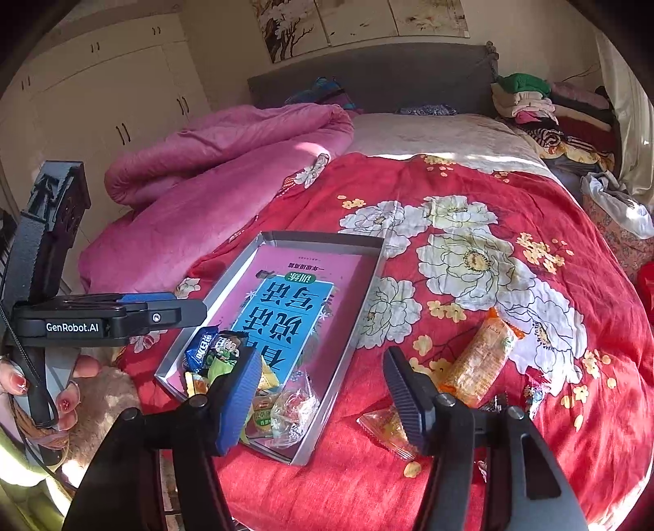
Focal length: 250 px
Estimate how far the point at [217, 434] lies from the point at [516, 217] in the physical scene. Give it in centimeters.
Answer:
51.5 cm
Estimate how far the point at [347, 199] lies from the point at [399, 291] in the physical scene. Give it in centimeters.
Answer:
27.2 cm
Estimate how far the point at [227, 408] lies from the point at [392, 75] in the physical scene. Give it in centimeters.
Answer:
213.4 cm
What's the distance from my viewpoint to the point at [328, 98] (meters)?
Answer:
1.575 m
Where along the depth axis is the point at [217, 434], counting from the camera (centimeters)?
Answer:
6.5 cm
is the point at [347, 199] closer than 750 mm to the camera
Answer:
yep
